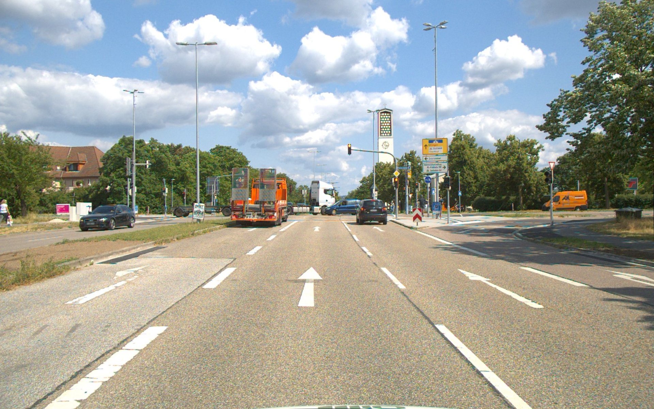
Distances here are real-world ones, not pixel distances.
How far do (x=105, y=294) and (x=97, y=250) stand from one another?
7004 mm

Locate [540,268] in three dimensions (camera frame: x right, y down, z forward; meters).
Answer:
(5.01, 1.54, 13.21)

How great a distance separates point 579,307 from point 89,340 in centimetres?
679

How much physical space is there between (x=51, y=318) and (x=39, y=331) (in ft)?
2.62

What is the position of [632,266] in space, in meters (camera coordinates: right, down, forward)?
(7.43, 1.54, 13.63)

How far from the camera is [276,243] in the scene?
20040mm

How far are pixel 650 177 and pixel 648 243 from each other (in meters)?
8.73

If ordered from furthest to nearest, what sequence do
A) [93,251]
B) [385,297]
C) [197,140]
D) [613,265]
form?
[197,140], [93,251], [613,265], [385,297]

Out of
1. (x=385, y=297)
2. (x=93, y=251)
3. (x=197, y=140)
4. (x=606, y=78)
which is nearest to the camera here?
(x=385, y=297)

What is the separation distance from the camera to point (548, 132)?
26969 mm

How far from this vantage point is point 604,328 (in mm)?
6936

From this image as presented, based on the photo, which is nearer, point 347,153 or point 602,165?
point 602,165

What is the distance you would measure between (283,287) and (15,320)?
4.26 metres

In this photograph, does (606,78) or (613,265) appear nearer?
(613,265)

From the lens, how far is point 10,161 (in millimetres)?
40219

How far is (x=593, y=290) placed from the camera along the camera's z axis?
9.87 metres

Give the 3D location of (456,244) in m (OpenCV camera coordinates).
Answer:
(4.57, 1.52, 20.26)

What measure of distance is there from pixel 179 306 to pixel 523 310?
5.01 metres

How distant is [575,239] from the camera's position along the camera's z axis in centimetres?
2057

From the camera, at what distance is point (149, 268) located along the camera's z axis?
12.2m

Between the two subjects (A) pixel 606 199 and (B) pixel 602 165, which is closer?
(B) pixel 602 165

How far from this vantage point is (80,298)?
28.1 feet

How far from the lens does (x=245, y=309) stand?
7.90 meters
